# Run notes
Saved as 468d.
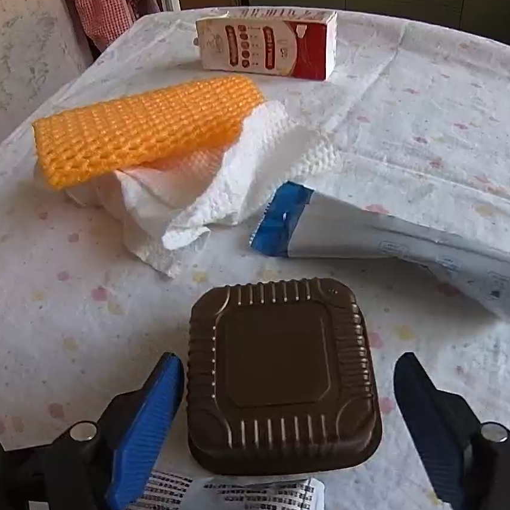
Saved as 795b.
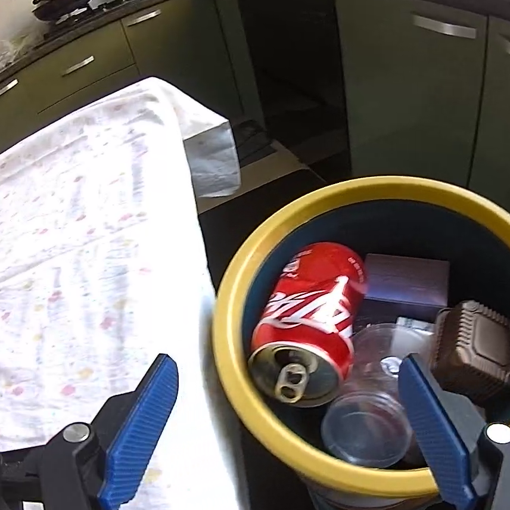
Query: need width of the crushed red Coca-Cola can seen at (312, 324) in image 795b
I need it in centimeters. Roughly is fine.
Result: 5
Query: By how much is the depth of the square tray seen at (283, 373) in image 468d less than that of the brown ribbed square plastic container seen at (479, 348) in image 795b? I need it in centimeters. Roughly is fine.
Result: 10
